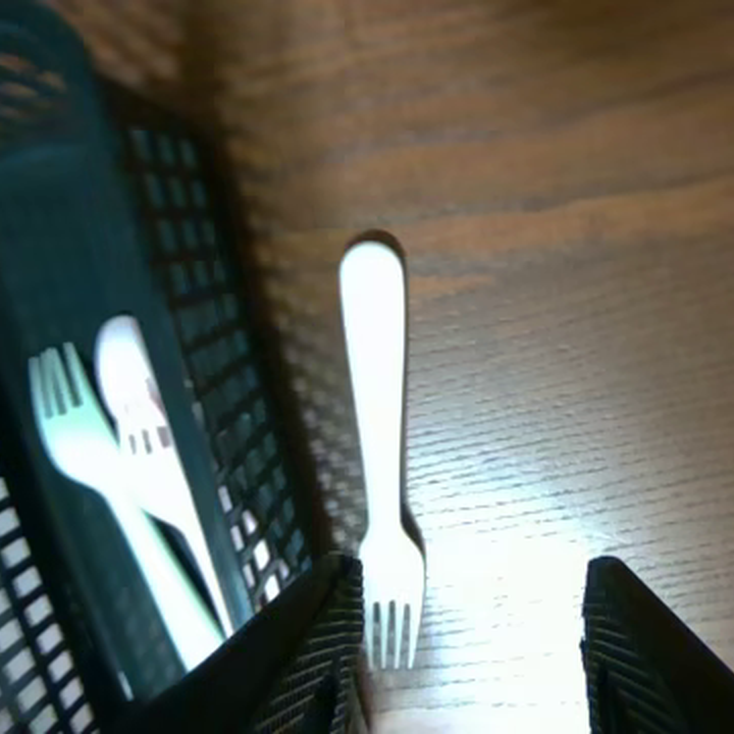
The three-part move needed to put the fingertips on the black basket located at x=1, y=241 is 16.7 centimetres left, 1.4 centimetres up and 15.6 centimetres forward.
